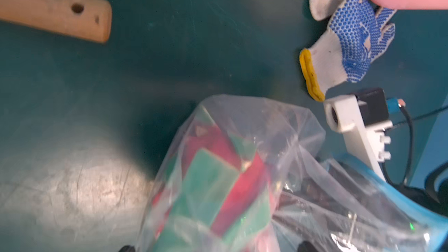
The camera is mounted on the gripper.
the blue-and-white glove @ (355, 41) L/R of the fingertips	Right
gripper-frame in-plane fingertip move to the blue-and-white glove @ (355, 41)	0.159 m to the right, 0.038 m up
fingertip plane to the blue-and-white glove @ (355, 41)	0.206 m
